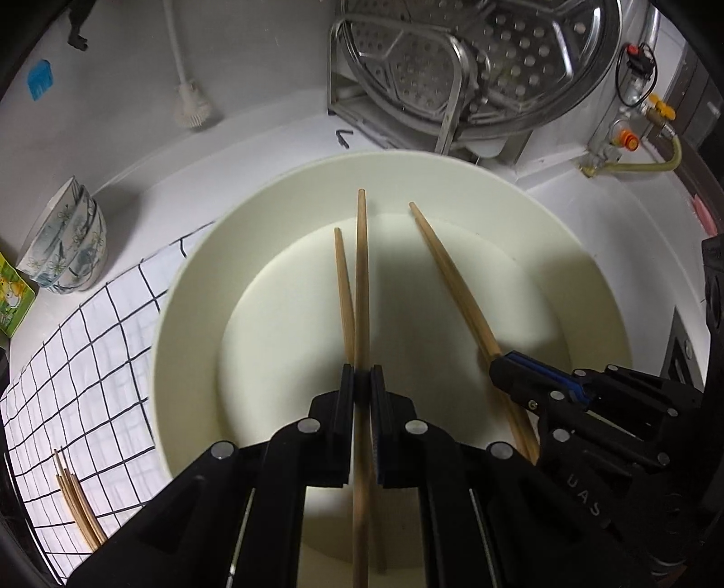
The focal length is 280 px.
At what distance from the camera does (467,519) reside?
43 mm

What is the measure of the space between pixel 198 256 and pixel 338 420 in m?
0.117

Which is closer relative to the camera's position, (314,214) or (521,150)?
(314,214)

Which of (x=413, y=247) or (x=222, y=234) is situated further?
(x=413, y=247)

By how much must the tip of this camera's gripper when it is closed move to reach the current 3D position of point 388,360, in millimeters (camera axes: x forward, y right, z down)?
(42, 17, 1)

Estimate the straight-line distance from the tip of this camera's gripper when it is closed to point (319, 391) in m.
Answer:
0.045

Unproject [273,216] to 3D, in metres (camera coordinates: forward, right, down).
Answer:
(0.173, -0.059, -0.059)

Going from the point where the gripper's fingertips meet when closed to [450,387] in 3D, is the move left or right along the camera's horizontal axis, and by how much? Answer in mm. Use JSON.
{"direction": "right", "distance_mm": 58}

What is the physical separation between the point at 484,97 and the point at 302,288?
22.2 centimetres

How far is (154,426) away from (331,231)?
17.7cm

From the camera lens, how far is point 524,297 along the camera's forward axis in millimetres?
199

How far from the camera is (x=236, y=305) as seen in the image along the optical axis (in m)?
0.180

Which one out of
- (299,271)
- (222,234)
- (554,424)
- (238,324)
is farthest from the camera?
(299,271)

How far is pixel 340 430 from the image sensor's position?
77mm

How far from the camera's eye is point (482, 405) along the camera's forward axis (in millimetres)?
162

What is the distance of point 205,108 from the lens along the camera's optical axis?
23.2 centimetres

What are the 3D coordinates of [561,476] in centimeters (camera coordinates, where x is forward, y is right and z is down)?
(6.0, 6.6, 5.7)

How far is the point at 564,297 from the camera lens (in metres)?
0.183

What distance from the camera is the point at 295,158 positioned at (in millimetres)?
293

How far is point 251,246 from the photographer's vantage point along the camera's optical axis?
172mm

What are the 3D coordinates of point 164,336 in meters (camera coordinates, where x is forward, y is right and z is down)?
(0.113, -0.100, 0.016)

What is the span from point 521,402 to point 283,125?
41.5 cm

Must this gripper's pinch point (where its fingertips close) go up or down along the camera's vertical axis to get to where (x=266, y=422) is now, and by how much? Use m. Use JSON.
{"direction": "down", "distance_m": 0.038}

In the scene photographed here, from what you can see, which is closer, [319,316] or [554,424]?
[554,424]

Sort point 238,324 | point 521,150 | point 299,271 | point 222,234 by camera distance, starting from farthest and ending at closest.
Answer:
point 521,150 > point 299,271 > point 238,324 > point 222,234

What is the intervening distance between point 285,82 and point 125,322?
35.0 cm

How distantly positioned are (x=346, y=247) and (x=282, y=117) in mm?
268
